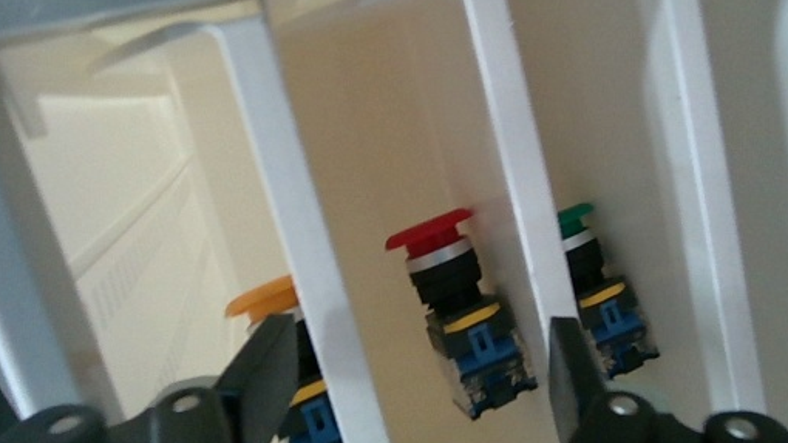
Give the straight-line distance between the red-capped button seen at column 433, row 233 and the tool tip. about 0.084 m
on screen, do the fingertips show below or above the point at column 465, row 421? above
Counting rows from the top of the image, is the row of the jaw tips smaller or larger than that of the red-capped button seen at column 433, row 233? larger
